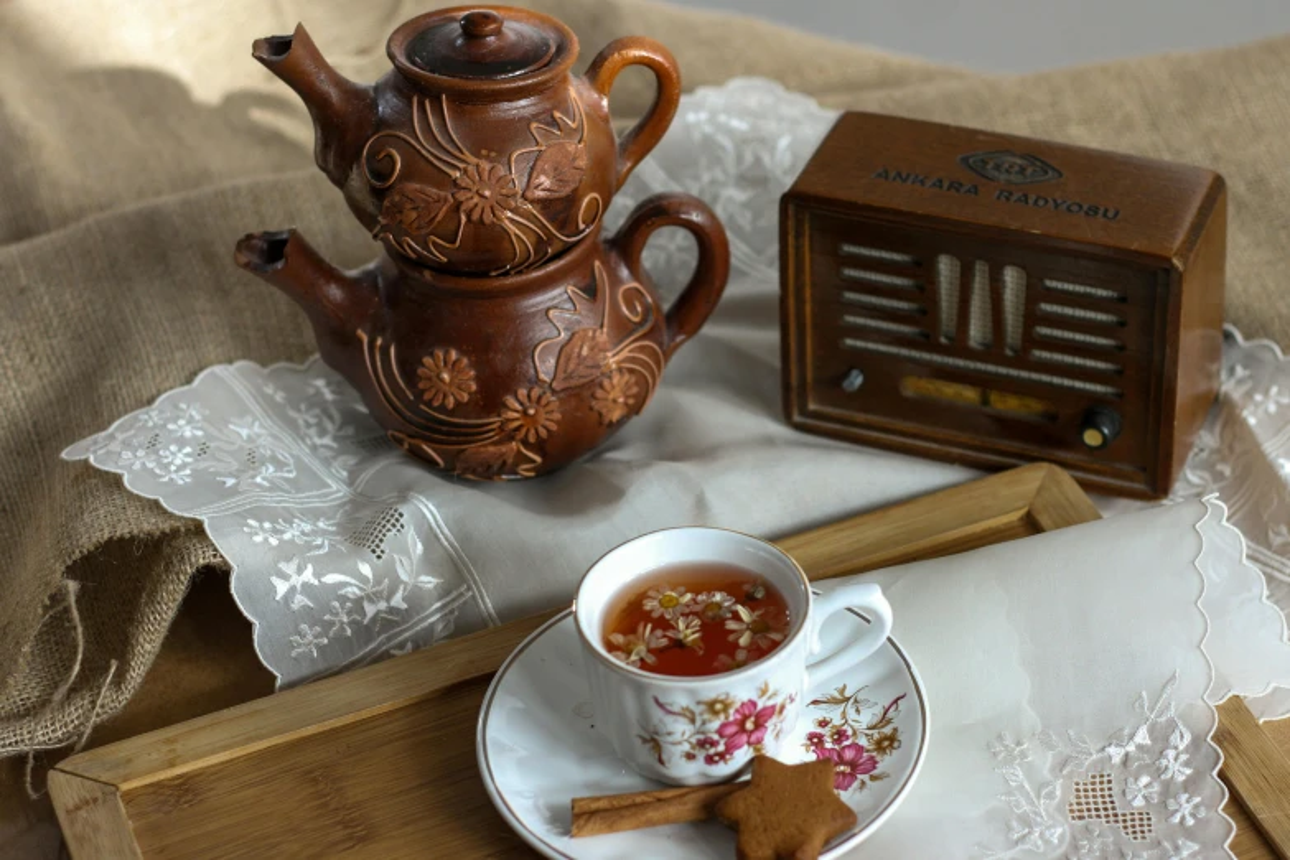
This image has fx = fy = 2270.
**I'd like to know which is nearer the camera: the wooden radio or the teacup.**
teacup

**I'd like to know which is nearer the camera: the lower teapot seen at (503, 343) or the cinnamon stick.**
cinnamon stick

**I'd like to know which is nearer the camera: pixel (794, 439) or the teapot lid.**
teapot lid

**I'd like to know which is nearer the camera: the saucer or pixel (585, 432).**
saucer

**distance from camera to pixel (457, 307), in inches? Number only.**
33.9

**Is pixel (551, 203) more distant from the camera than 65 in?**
no

